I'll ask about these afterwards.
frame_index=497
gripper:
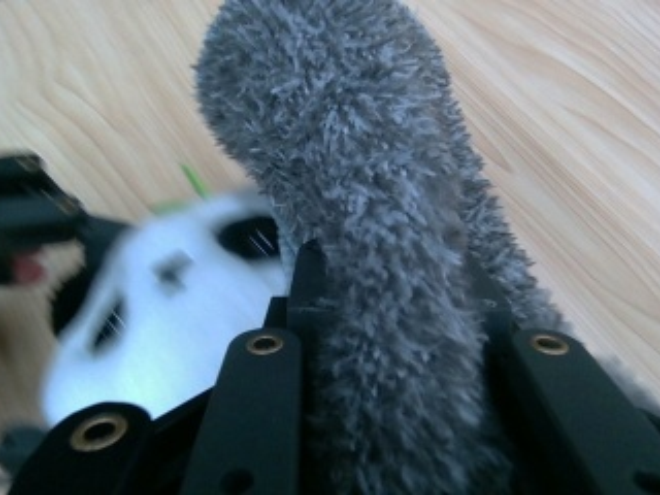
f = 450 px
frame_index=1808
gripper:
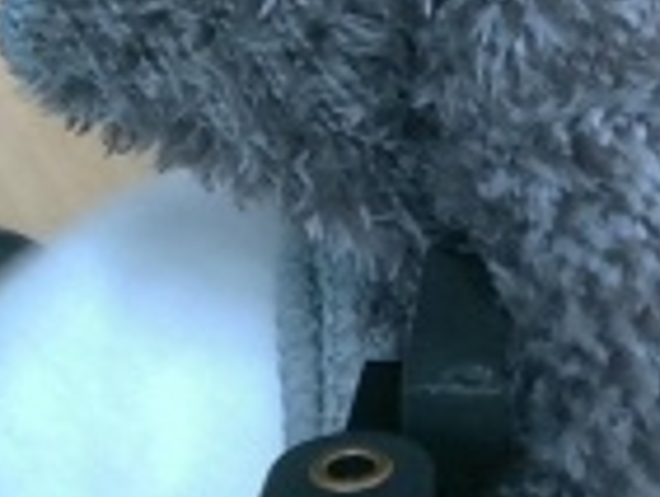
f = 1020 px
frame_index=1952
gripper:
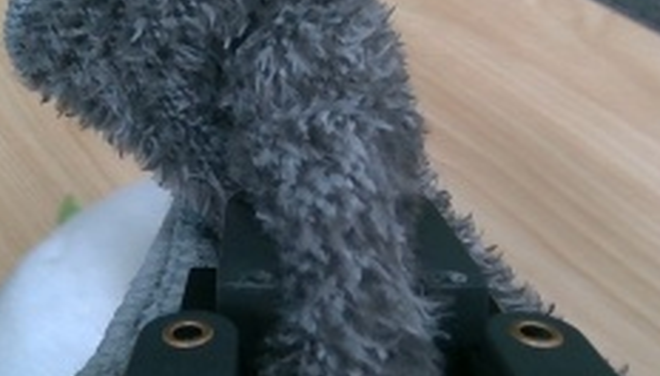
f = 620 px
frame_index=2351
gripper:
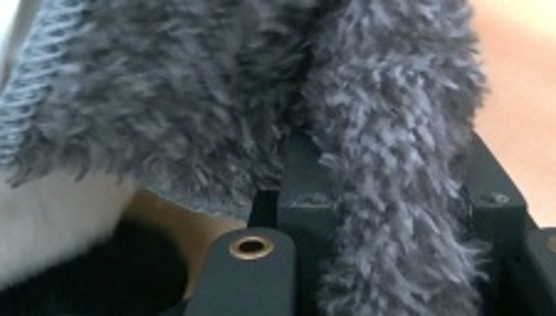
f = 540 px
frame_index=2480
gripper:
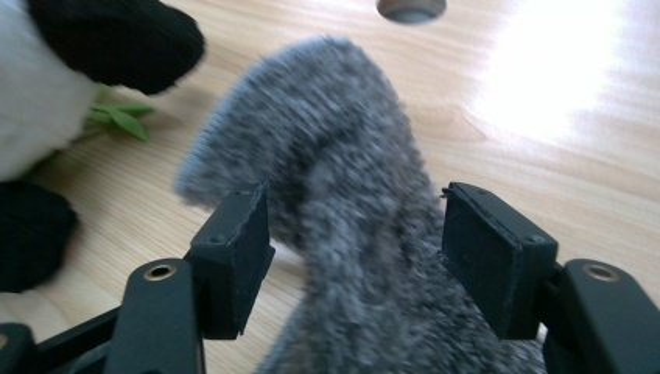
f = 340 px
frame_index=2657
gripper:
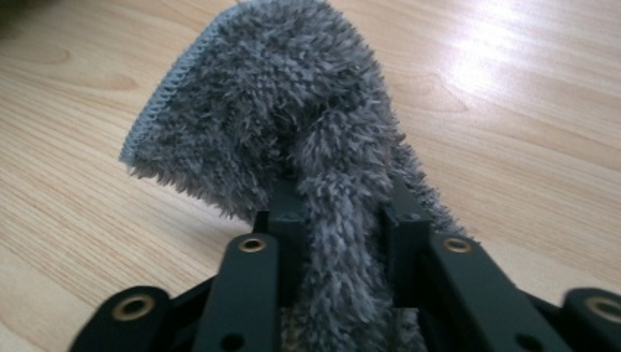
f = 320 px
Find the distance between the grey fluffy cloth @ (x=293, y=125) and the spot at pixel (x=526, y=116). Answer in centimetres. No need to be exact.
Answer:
13cm.
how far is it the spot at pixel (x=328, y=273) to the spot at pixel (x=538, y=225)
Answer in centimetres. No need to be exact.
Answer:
11cm.
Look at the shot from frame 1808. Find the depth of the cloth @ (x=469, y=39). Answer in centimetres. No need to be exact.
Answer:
9cm.
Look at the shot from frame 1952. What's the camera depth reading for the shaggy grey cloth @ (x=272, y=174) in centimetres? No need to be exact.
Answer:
9cm.
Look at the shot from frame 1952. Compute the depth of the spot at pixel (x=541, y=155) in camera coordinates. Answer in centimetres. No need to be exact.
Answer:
30cm.
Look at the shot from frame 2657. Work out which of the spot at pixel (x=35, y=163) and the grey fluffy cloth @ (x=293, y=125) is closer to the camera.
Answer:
The grey fluffy cloth @ (x=293, y=125).
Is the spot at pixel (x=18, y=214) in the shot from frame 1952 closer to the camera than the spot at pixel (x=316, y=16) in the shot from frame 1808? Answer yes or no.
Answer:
No.
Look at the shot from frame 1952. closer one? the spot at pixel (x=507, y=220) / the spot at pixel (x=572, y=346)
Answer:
The spot at pixel (x=572, y=346).
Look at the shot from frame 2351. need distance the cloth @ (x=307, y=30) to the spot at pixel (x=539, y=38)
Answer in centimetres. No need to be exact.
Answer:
15cm.
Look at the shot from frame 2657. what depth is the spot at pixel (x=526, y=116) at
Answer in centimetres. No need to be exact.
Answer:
16cm.
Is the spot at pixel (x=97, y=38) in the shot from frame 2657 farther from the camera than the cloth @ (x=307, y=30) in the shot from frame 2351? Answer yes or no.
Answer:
Yes.
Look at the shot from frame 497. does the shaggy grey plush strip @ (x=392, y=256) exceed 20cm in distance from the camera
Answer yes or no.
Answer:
No.
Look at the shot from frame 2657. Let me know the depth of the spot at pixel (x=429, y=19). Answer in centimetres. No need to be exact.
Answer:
19cm.
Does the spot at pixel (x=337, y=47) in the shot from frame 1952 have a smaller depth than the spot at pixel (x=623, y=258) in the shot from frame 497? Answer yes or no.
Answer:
Yes.
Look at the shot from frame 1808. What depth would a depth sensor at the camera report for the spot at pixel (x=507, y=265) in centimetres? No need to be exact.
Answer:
8cm.
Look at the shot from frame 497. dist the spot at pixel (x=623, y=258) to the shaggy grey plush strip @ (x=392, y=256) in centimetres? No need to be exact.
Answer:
17cm.
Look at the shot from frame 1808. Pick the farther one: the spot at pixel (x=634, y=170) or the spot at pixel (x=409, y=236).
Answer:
The spot at pixel (x=409, y=236).
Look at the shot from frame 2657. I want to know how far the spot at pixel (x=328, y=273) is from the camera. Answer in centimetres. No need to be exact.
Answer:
8cm.
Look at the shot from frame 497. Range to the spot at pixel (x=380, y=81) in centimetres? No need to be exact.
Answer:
9cm.
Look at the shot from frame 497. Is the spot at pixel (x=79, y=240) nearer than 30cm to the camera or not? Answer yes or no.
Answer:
Yes.
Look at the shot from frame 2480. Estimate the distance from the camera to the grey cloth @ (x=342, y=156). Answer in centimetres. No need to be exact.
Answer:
9cm.
